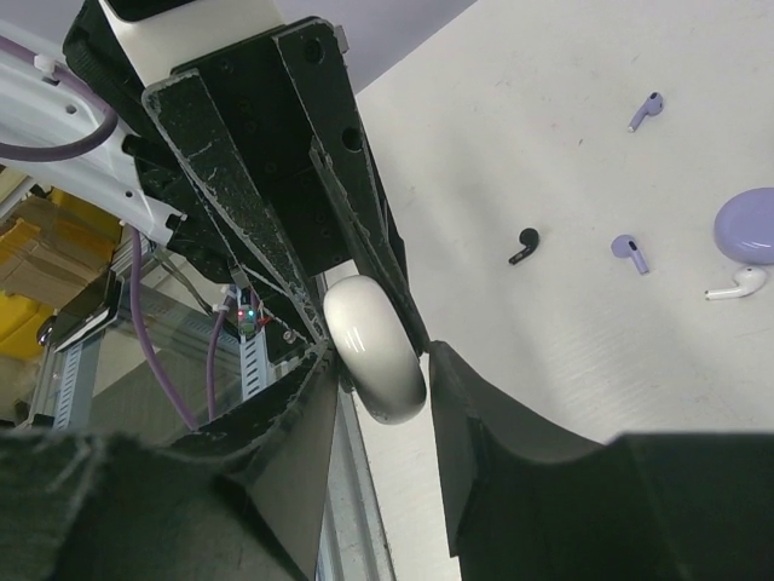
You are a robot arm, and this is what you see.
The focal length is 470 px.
Straight-line range from the fingertips to the purple earbud seen at (651, 108): 34.0 centimeters.
The left/right gap between the gripper fingers and the white earbud seen at (751, 277) measures 21.9 centimeters right.
